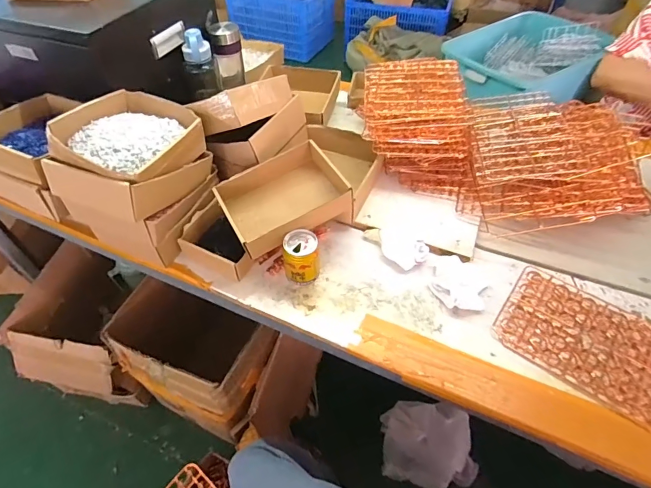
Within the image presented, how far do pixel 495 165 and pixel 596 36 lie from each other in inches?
51.07

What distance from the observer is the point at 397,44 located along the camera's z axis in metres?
1.963

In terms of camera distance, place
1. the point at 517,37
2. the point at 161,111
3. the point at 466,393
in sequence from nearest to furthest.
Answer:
the point at 466,393 → the point at 161,111 → the point at 517,37

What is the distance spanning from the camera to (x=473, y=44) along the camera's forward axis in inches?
71.19

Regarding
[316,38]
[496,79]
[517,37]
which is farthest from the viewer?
[316,38]

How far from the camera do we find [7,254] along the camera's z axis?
1178mm

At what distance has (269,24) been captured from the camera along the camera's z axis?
219.4 centimetres

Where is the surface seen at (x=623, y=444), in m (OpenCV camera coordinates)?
(0.392, 0.264, 0.556)

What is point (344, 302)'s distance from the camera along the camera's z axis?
26.94 inches

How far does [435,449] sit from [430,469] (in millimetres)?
49

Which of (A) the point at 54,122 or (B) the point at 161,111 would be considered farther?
(B) the point at 161,111

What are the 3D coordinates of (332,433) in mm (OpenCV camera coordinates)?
(16, 531, 1124)

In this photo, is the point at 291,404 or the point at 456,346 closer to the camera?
the point at 456,346

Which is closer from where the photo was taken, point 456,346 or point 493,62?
point 456,346

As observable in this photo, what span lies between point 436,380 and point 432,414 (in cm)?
56.9

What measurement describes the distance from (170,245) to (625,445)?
0.743 metres

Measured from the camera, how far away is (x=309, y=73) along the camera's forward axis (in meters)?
0.978

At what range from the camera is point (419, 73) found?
82.7cm

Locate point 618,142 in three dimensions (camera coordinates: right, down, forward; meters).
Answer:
(0.522, -0.185, 0.727)

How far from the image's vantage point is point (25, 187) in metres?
0.677

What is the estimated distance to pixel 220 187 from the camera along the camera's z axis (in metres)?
0.706

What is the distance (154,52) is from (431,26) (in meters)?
1.691

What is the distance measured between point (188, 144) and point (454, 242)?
51.7cm
